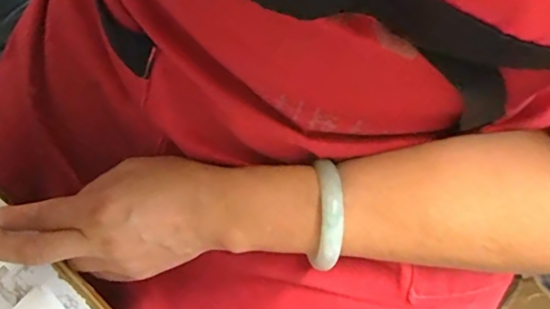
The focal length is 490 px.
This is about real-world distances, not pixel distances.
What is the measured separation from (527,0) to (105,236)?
0.235 metres

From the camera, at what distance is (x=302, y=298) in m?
0.363

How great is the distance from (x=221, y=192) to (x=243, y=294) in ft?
0.368

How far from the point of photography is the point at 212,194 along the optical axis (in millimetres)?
308

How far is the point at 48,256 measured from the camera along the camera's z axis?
0.278 metres

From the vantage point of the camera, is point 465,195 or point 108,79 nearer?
point 465,195

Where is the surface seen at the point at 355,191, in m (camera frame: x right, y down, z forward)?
(0.047, 0.022, 0.301)

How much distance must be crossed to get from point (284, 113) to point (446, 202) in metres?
0.101

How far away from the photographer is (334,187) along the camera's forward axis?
0.299 metres

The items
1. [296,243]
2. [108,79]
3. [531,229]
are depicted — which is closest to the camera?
[531,229]

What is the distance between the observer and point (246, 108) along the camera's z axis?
0.953 feet

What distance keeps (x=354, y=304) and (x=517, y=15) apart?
0.227 metres

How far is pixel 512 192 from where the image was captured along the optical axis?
27.7 cm

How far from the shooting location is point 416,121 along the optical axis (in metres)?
0.301

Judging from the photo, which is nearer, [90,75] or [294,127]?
[294,127]

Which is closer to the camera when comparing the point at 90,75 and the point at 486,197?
the point at 486,197

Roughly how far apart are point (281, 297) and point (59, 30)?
0.866ft

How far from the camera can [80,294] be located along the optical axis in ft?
0.997

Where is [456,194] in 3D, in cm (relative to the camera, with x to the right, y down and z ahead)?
(9.8, 2.2, 28.5)

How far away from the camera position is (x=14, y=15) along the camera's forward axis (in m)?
0.878

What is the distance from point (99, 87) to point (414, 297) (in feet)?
0.878

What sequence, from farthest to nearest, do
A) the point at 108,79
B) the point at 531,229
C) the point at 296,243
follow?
the point at 108,79, the point at 296,243, the point at 531,229

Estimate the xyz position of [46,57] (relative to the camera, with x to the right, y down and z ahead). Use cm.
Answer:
(-17.8, -7.6, 36.3)
